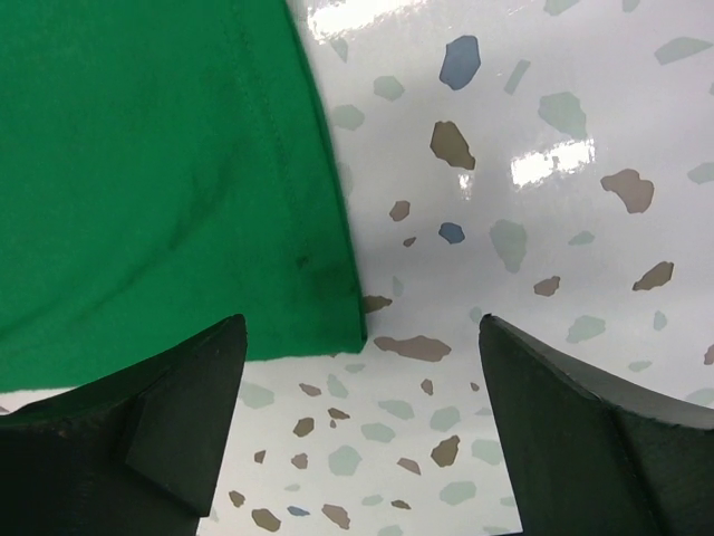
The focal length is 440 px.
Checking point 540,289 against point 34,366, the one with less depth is point 540,289.
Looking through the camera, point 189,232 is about 16.9 cm away.
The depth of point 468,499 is 21.8 cm.
